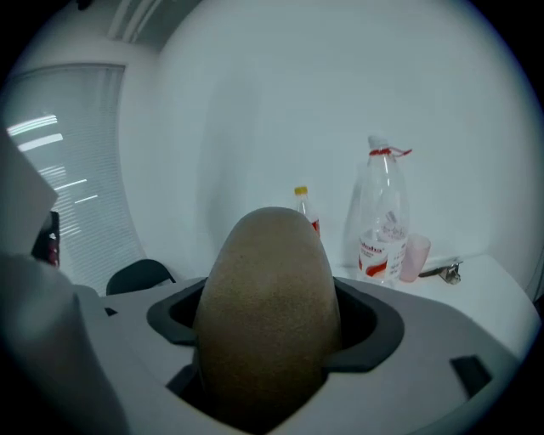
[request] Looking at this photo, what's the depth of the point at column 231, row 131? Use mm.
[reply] 370mm
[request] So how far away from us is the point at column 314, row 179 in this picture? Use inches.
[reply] 12.2in
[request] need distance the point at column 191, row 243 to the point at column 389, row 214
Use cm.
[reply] 87.8cm
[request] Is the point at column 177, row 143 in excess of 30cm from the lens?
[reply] yes
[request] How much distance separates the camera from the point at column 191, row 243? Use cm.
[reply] 68.1cm
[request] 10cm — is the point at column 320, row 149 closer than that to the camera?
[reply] no
